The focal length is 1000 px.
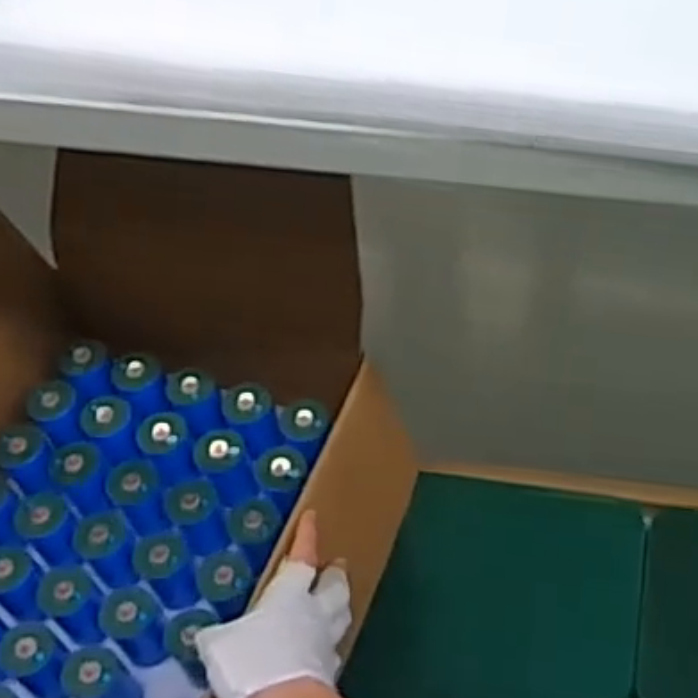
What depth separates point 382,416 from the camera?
0.801 metres

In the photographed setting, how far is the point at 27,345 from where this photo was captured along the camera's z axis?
0.866 m

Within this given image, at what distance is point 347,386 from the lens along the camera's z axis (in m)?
0.788

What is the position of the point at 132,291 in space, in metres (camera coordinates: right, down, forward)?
(-0.178, -0.044, 0.881)

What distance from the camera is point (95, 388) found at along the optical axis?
86.3 centimetres

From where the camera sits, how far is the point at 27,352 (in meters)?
0.865

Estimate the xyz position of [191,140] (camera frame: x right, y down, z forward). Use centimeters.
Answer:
(-9.3, -12.5, 64.9)

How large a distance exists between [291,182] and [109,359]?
0.742 feet

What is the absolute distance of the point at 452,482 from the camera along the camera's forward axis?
107.7cm

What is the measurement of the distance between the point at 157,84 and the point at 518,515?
0.668 meters

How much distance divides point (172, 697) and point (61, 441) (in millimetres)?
226

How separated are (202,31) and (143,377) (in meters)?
0.411

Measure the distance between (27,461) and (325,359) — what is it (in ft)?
0.817

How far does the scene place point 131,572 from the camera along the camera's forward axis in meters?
0.781

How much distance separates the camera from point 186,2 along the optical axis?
504 millimetres

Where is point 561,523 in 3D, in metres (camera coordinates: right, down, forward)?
(0.216, 0.178, 0.982)

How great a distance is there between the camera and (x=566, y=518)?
3.209ft

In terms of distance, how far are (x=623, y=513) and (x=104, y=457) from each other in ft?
1.563
